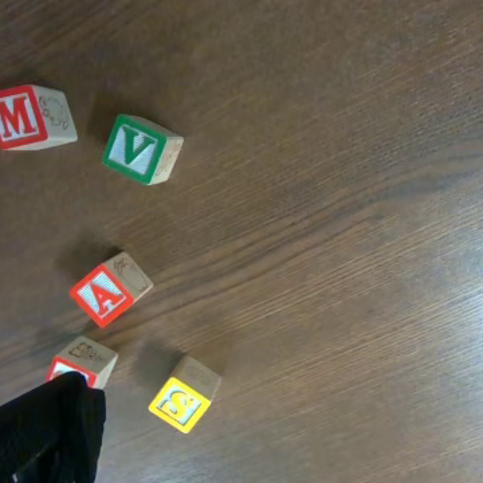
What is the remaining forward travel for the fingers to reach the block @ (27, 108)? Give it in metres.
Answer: Around 0.172 m
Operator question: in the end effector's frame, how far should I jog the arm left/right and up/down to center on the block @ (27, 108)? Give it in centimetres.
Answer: Left 15.3 cm / up 3.9 cm
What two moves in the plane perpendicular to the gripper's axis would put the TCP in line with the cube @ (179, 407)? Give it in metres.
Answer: Left 0.081 m / down 0.140 m
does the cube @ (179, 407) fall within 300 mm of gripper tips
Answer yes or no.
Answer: Yes
